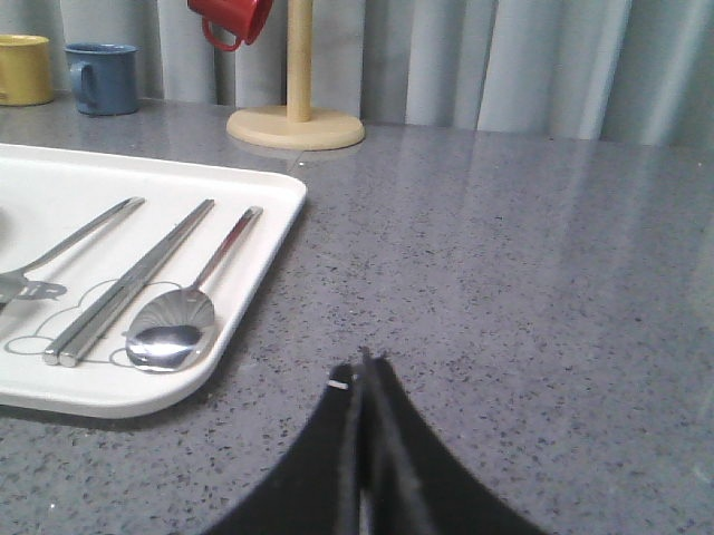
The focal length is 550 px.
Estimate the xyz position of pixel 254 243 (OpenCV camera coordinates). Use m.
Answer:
(-0.063, -0.007, 0.348)

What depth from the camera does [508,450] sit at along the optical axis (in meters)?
0.211

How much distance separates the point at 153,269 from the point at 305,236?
0.329 feet

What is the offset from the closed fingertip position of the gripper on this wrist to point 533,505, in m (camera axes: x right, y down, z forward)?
(0.059, 0.054, 0.074)

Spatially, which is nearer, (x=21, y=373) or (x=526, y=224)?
(x=21, y=373)

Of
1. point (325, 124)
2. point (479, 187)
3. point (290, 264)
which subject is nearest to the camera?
point (290, 264)

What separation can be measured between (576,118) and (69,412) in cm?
62.6

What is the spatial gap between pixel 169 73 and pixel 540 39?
440 millimetres

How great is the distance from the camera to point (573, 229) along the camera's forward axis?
16.11 inches

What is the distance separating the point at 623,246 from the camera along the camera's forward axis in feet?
1.266

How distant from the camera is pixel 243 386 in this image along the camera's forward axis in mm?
233

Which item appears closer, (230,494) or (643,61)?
(230,494)

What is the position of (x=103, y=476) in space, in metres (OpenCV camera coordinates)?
(-0.085, 0.076, 0.189)

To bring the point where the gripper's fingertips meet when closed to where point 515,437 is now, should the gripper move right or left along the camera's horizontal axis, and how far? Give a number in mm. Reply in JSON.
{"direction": "right", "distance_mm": 61}

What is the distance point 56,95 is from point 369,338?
0.591m

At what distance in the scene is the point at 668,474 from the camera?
20.6 centimetres

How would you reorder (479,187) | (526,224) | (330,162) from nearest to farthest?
(526,224), (479,187), (330,162)

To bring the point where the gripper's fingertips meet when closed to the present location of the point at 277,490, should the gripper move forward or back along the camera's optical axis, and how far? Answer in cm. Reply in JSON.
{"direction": "back", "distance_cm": 4.6}

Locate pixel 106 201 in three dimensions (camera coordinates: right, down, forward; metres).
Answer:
(-0.175, -0.038, 0.392)

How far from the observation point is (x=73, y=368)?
234 mm

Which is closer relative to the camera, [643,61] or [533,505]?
[533,505]

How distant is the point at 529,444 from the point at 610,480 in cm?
3.0

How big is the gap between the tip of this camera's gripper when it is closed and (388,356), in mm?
143

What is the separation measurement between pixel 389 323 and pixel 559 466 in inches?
4.10

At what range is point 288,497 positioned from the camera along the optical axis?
0.068 metres

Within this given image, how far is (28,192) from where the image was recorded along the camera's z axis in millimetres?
395

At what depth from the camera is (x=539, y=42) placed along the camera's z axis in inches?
24.29
